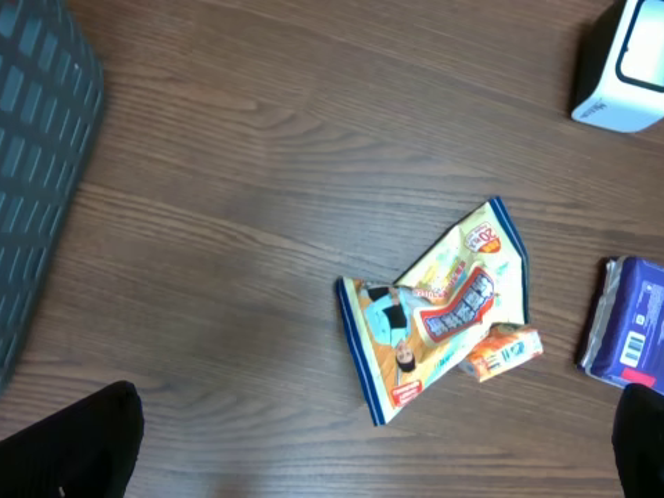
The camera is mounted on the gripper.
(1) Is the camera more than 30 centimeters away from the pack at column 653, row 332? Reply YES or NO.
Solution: YES
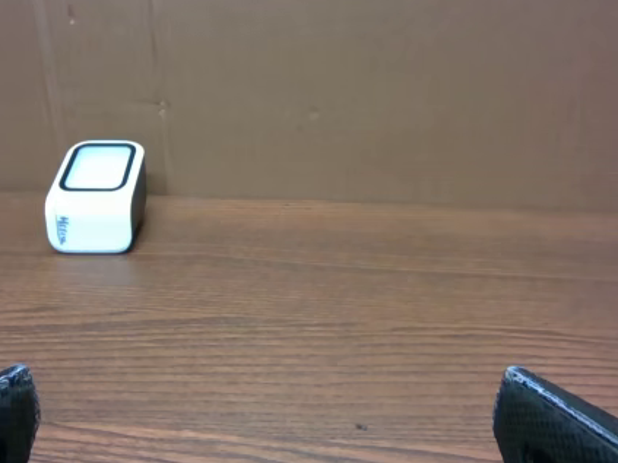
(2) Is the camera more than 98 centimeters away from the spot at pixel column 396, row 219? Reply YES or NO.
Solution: NO
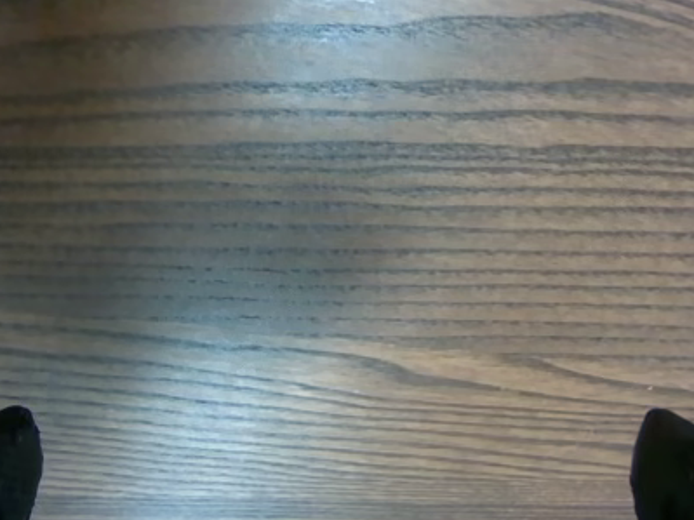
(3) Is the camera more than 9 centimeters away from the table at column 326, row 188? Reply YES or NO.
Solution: YES
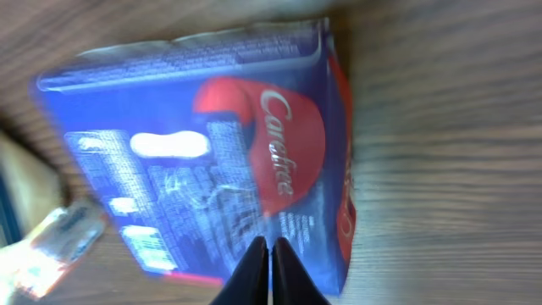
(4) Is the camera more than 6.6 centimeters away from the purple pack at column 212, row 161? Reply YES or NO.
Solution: YES
